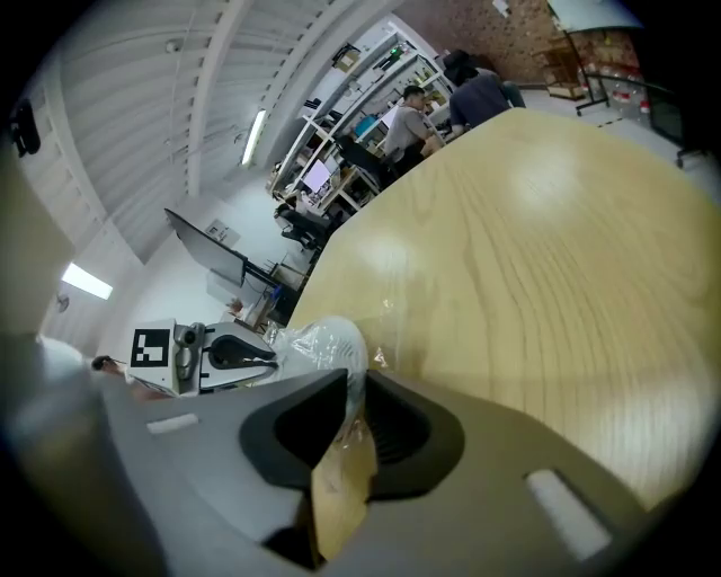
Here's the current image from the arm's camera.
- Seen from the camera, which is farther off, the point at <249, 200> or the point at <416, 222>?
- The point at <249, 200>
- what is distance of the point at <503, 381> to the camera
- 0.07 m
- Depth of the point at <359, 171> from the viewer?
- 2.64 m
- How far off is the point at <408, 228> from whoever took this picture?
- 0.23 m
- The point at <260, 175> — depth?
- 3.25 m
